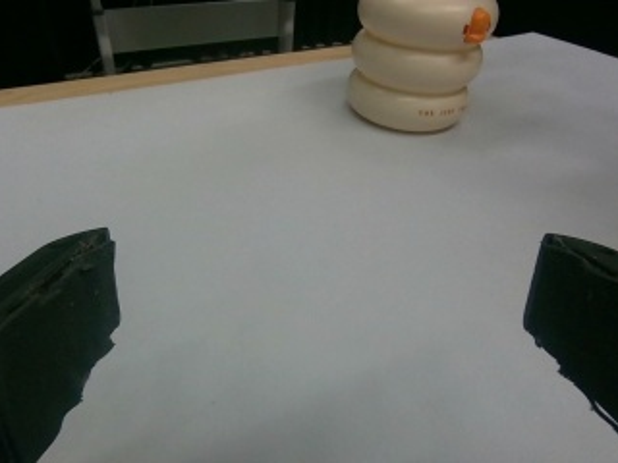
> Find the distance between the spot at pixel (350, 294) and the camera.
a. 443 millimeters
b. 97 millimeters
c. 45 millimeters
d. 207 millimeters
d
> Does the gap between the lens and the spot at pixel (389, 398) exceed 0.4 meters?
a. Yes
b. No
b
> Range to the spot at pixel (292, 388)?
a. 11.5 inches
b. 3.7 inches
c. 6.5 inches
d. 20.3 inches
c
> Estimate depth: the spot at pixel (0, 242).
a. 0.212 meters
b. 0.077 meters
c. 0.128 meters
a
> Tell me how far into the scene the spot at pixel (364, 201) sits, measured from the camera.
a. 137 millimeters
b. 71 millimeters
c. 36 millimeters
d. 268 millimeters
d
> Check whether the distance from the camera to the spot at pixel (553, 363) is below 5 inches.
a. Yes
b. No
b
